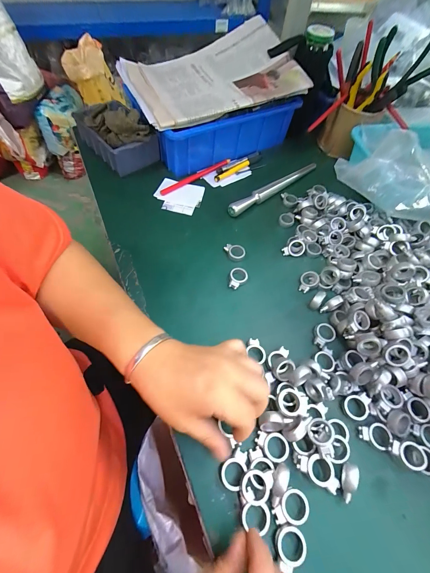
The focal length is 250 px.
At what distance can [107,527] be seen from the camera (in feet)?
0.96

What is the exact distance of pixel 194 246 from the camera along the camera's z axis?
1.284ft

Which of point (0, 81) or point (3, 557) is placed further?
point (0, 81)

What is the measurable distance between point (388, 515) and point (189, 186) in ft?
1.67

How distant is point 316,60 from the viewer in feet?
1.51

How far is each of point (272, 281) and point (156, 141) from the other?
0.31 m

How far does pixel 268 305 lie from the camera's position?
35.2 cm

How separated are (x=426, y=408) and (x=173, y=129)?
0.51 meters

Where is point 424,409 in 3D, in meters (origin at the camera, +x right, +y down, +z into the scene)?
(0.236, 0.138, 0.279)

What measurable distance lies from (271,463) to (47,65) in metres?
2.68

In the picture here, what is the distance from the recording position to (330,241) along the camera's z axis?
15.47 inches

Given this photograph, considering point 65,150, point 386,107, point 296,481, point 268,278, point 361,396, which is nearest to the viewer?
point 296,481

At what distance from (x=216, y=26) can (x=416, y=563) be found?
2.07 m

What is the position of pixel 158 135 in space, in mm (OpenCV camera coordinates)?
(-94, -250, 410)

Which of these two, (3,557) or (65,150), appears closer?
(3,557)

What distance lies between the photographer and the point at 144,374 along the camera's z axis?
0.691ft

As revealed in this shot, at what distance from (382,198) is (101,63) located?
97.73 inches

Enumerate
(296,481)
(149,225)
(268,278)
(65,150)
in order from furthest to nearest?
(65,150) > (149,225) > (268,278) > (296,481)

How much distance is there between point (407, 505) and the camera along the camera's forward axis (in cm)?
25.0

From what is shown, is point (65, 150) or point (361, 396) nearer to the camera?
point (361, 396)

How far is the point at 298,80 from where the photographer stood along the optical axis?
41.9cm

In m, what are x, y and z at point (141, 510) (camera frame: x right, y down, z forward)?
(-0.120, 0.366, 0.406)

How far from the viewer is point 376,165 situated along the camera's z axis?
1.235 feet
